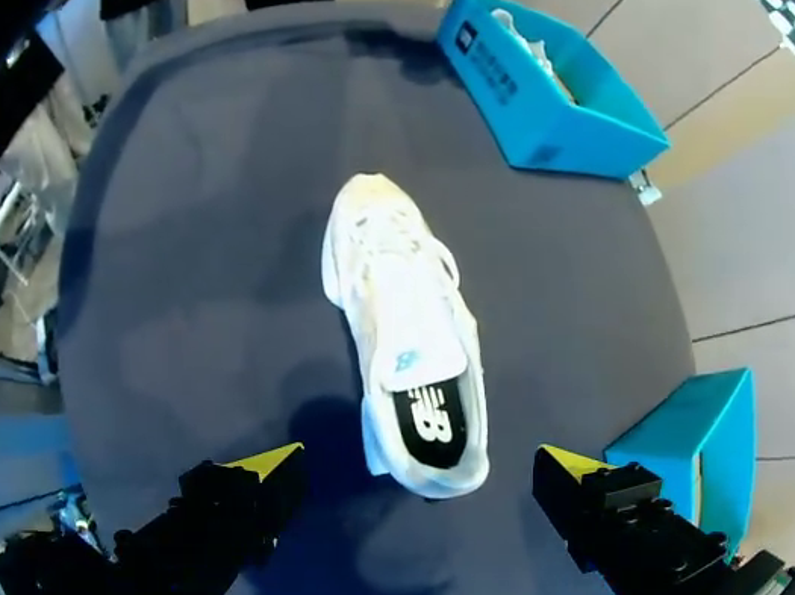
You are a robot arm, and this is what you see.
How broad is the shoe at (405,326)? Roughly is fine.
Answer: approximately 86 mm
